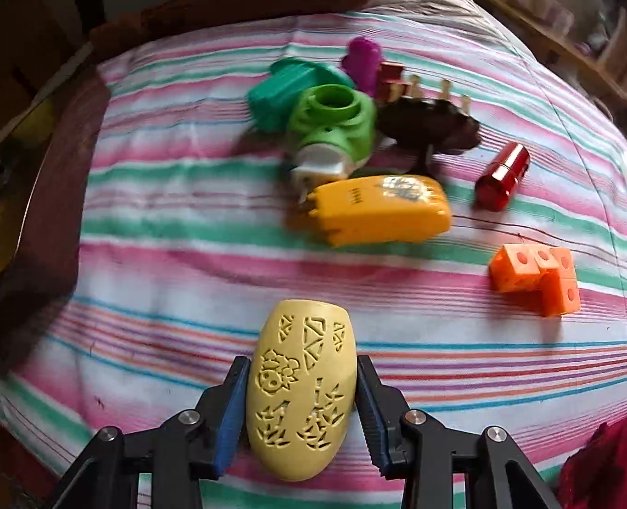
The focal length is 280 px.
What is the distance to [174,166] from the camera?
183mm

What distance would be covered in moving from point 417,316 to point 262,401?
0.088 meters

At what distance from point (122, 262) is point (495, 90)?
38.8 cm

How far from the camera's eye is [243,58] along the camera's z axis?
246 mm

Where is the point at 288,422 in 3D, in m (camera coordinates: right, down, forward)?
(-0.008, 0.057, 0.085)

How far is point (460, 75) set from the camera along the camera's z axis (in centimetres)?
23.7

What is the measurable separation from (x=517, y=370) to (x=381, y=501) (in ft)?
0.343

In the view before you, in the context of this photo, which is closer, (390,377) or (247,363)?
(247,363)

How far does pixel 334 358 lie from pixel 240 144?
0.159 metres

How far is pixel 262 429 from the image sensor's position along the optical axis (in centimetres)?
8.4

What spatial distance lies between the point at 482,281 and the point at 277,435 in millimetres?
136

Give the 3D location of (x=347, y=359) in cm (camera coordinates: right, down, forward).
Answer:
(1.3, 3.9, 10.1)

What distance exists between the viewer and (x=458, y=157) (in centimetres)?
18.4

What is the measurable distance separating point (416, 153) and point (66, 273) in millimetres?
255

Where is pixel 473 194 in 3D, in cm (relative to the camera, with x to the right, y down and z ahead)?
(10.9, -4.4, 16.9)

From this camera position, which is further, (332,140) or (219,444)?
(332,140)

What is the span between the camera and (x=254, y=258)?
0.495 ft

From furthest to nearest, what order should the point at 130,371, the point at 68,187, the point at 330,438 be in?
the point at 68,187 → the point at 130,371 → the point at 330,438

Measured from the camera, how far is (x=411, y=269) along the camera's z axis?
0.482 ft

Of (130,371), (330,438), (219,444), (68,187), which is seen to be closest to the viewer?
(219,444)

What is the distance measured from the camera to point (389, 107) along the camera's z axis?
15.8 centimetres

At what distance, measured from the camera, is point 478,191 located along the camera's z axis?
162 millimetres
